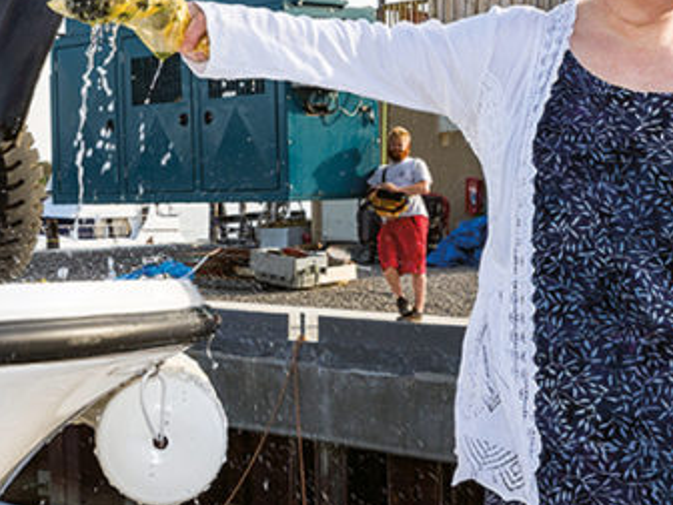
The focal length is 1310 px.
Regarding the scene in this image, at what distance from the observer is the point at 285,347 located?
661 centimetres

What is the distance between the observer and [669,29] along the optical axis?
2175 mm

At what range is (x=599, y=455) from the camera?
204cm

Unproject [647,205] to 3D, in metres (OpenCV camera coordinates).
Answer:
(0.46, -0.07, 2.06)

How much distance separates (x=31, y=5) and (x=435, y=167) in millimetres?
11286

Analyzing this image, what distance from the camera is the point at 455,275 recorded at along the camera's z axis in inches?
437

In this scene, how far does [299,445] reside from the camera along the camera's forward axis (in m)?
6.32

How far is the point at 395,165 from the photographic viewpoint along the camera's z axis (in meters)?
8.68

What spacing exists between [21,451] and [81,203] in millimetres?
8225

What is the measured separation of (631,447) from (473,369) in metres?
0.28

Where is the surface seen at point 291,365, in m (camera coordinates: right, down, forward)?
(-0.23, 0.56, 6.48)

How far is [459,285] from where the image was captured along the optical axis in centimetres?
998

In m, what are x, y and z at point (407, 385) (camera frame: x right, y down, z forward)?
(0.31, 0.60, 6.00)

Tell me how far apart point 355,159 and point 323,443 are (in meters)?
4.05

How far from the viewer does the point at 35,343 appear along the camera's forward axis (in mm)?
2575

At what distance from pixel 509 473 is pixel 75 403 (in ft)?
3.76

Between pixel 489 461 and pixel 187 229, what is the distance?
23.1m

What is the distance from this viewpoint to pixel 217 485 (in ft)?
24.9
